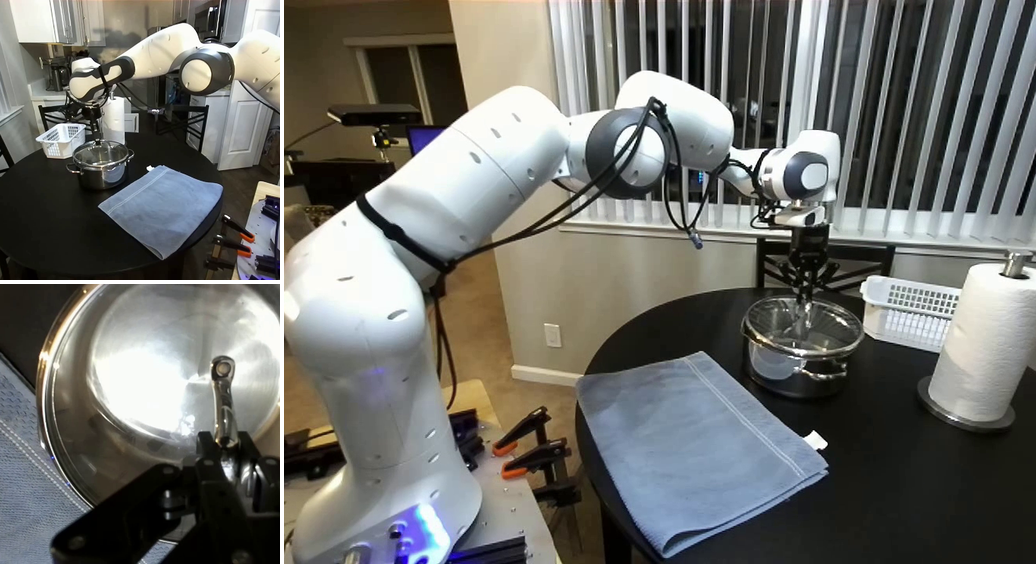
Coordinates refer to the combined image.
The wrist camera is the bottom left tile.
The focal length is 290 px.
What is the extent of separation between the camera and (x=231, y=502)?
0.298ft

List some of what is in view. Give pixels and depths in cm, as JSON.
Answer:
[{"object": "shiny metal handle", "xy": [224, 400], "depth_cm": 16.2}]

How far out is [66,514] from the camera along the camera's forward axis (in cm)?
42.4

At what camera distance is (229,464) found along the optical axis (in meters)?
0.152

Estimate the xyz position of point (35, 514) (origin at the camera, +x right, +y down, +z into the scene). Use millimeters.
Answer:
(-148, 130, 428)

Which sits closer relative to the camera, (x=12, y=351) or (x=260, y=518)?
(x=260, y=518)

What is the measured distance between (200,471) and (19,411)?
296 mm

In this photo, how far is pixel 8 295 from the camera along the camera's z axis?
30.8 cm

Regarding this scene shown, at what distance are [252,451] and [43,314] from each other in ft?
0.878

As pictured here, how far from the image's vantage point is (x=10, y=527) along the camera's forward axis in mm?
439

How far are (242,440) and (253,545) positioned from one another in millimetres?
90

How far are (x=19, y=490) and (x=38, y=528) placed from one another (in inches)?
2.77

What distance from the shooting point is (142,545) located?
0.351 ft

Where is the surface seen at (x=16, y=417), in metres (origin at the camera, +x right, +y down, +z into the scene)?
(-0.147, -0.007, 0.364)

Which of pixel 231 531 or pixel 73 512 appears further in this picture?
pixel 73 512

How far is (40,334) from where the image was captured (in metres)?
0.324

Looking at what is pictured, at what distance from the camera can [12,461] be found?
0.390m

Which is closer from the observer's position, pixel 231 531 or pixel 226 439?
pixel 231 531
